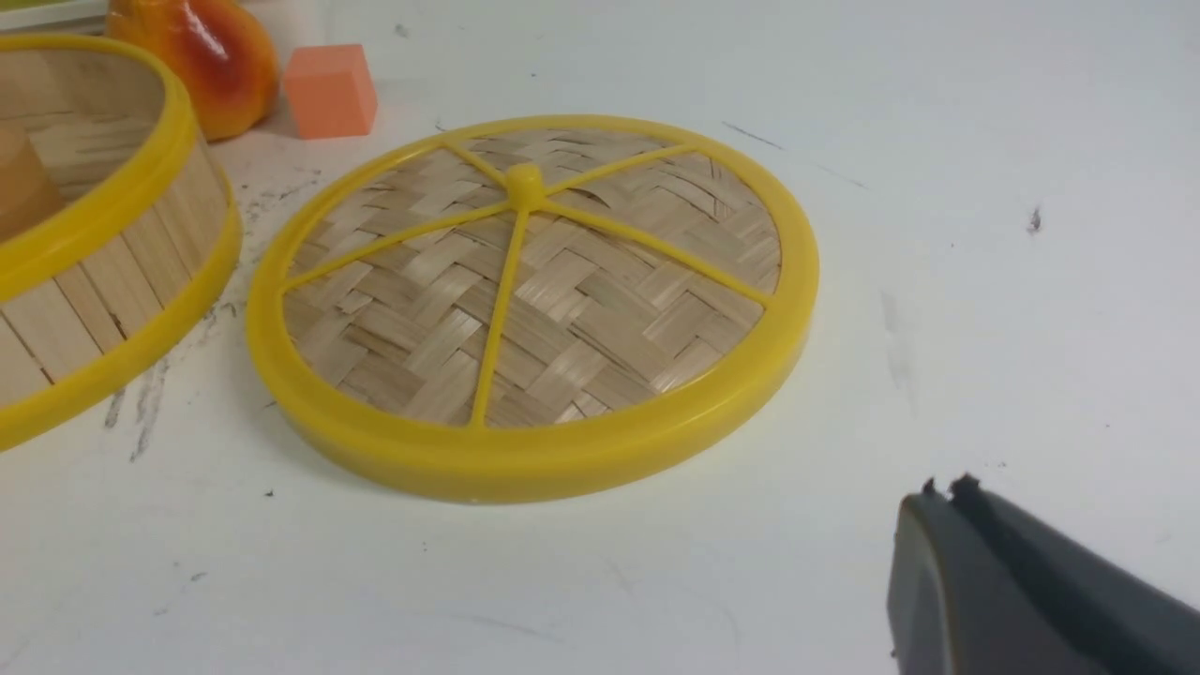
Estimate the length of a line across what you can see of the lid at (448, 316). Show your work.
Physical span ≈ 20.8 cm
Edge pixels: (251, 334), (815, 283)
Apparent span = √((815 − 251)² + (334 − 283)²) = 566 px
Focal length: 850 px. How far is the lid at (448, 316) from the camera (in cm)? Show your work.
Depth = focal length × physical span ÷ apparent span = 850 × 20.8 ÷ 566 = 31.2 cm
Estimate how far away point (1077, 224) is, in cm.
36.1
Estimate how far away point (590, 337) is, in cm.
28.7
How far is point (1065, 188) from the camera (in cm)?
37.9
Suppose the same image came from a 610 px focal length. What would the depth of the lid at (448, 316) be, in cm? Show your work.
Depth = focal length × physical span ÷ apparent span = 610 × 20.8 ÷ 566 = 22.4 cm
